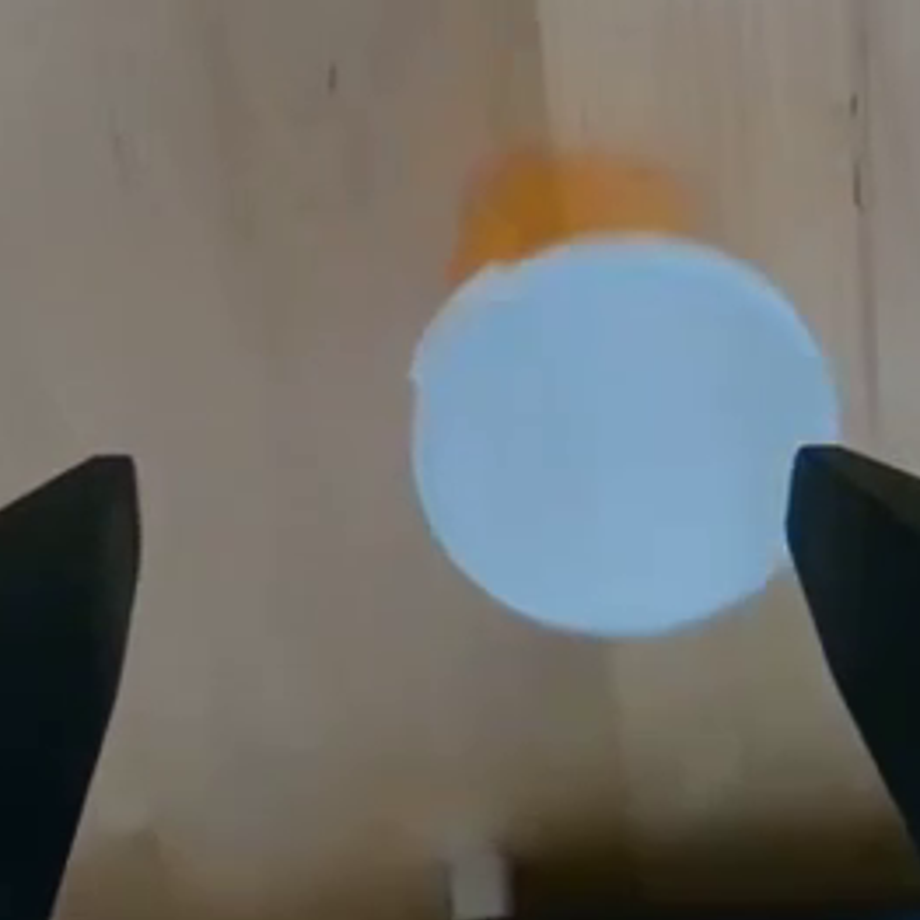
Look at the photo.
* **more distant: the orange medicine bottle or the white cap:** The orange medicine bottle
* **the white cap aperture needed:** 4.3 centimetres
